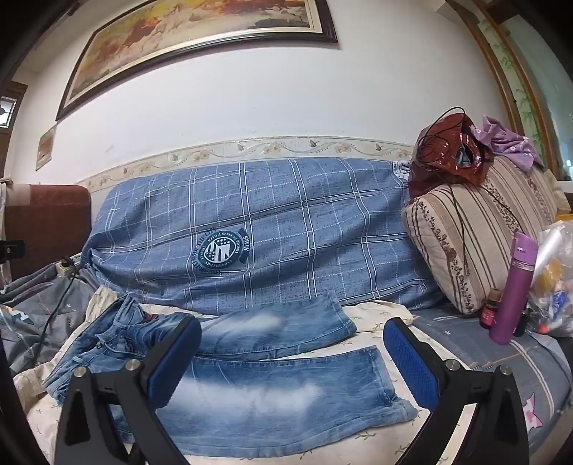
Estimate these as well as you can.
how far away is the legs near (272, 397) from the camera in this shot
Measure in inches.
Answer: Approximately 9.5 inches.
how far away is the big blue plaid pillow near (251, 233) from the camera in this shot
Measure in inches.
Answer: Approximately 22.8 inches.
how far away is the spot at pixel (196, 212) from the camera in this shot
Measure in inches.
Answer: Approximately 22.9 inches.
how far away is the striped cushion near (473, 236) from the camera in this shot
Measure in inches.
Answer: Approximately 14.4 inches.
